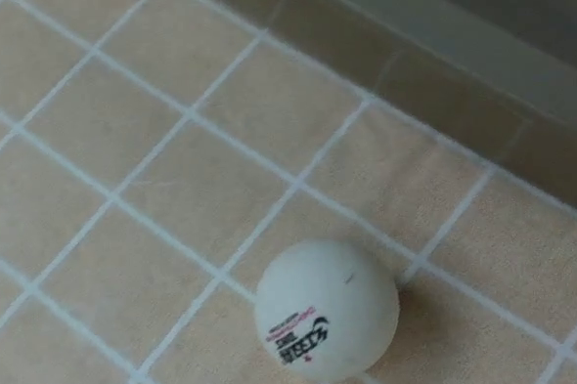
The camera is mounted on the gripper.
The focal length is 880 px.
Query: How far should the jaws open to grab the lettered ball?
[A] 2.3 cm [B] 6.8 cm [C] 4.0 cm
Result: C
